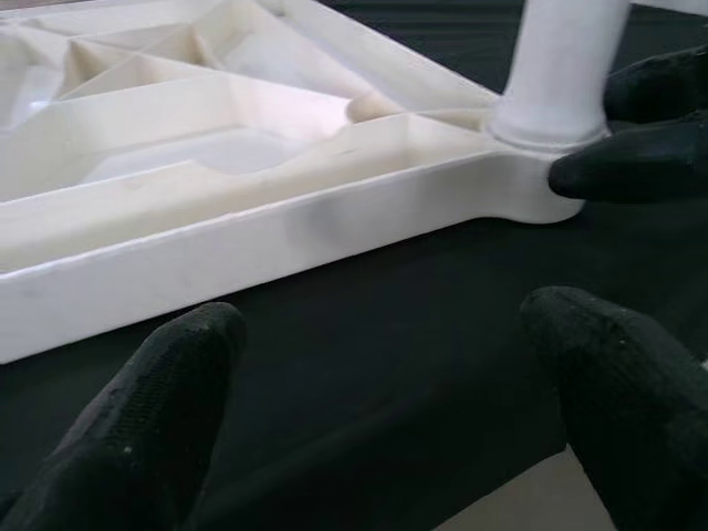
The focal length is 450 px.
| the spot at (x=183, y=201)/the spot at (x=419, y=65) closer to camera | spot at (x=183, y=201) |
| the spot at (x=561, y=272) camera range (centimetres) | 18.7 |
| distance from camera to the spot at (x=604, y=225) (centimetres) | 21.1 |
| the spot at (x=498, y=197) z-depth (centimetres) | 20.7 |
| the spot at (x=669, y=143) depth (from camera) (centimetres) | 15.4 |
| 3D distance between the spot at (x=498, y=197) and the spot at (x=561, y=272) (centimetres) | 4.4 |
